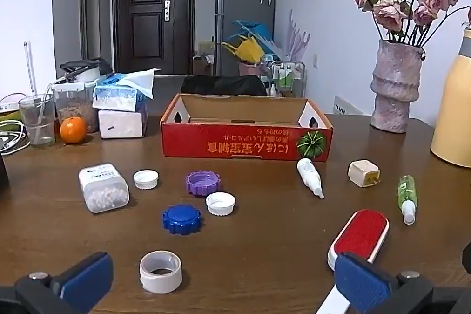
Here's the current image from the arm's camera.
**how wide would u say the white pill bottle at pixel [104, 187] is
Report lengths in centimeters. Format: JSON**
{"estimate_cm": 6.9}

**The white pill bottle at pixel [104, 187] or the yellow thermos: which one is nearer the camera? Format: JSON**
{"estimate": "white pill bottle"}

